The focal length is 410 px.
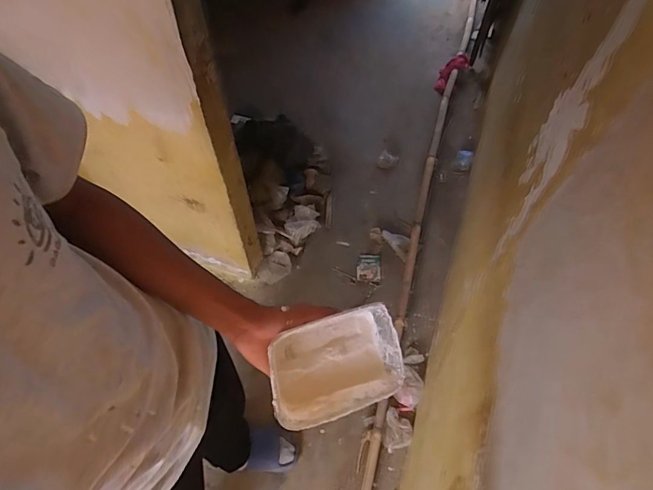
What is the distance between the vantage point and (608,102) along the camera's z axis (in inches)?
22.29

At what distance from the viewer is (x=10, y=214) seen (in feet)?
0.810

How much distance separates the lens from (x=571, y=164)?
0.626 metres

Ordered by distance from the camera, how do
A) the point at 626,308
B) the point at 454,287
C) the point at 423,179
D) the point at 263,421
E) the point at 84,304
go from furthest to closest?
the point at 423,179, the point at 454,287, the point at 263,421, the point at 626,308, the point at 84,304

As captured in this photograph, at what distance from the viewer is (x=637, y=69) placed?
528 millimetres

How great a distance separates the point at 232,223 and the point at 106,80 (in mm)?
516

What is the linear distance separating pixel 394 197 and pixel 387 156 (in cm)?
24.0

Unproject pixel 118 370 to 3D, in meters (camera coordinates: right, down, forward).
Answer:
(-0.189, 0.114, 0.374)

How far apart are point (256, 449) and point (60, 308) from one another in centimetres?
110.4

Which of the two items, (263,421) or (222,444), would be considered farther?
(263,421)

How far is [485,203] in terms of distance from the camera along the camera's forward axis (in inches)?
58.77

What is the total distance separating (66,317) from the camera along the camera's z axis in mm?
309

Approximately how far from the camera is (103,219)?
1.451 feet

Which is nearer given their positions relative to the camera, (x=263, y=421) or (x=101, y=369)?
(x=101, y=369)

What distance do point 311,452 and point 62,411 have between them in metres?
1.142

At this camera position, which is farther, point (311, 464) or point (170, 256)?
point (311, 464)

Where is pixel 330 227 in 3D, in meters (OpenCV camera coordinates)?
(0.016, -0.071, 1.709)

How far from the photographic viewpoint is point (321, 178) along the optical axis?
174.9cm

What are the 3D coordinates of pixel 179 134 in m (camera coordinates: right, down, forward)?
(-0.360, -0.270, 1.009)

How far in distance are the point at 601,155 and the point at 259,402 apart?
1.114 m

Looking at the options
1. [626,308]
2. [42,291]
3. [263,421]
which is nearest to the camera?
[42,291]

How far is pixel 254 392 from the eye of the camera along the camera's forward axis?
1289 mm

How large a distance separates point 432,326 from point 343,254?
17.32 inches
